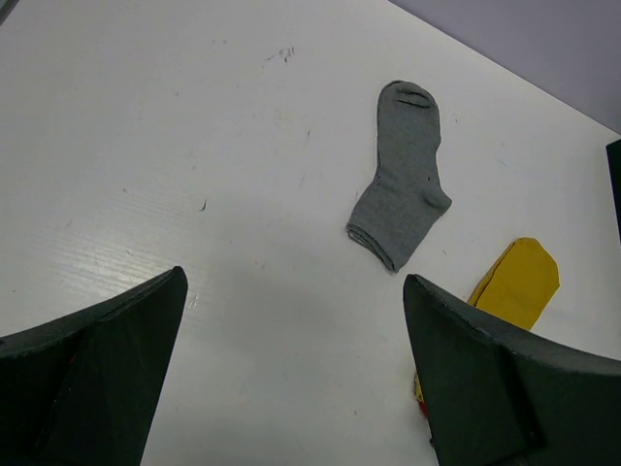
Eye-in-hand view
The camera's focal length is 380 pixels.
Q1. In terms of distance to the camera, which is greater: pixel (473, 263) or pixel (162, 291)?
A1. pixel (473, 263)

Q2. Roughly how far is pixel (188, 48) from pixel (135, 69) in the actual scene? Measure in centimeters. Digits only.
A2. 6.2

Q3. what is distance between pixel (357, 382) and pixel (205, 54)
Measure in centimeters. Digits only.
A3. 37.2

